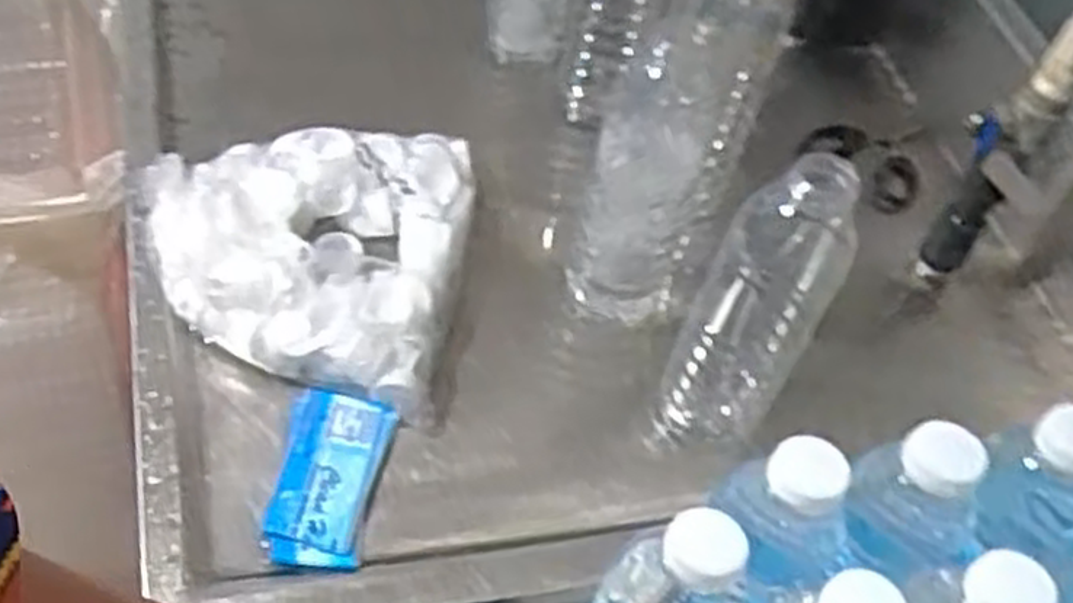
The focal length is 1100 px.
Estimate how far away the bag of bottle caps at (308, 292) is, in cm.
70.9
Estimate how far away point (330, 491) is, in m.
0.618
